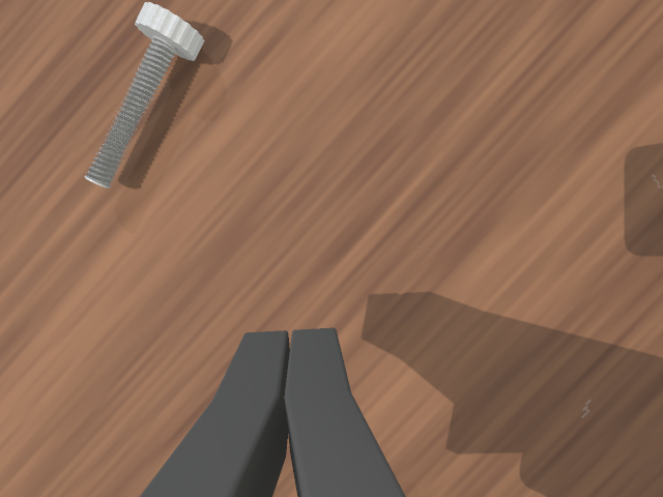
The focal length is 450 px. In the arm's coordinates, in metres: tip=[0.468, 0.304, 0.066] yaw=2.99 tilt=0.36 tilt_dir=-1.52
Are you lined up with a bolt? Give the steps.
Bolt: at (147, 77)
Going straight down, the gripper lands at: (314, 325)
Error right in the image ≈ -0.044 m
Error up in the image ≈ 0.079 m
Image right, in the arm's axes = (cos(yaw), sin(yaw)) = (cos(2.99), sin(2.99)) = (-0.989, 0.151)
Image up, in the arm's axes = (-sin(yaw), cos(yaw)) = (-0.151, -0.989)
Move = error right × image right + error up × image up = -0.044 × (-0.989, 0.151) + 0.079 × (-0.151, -0.989) = (0.032, -0.085) m
Goal = tip + move = (0.468, 0.304) + (0.032, -0.085) = (0.500, 0.219) m
Length of the move = √(0.032² + (-0.085)²) = 0.091 m
Lined up (within 0.02 m)? 0.091 ≥ 0.02, so no
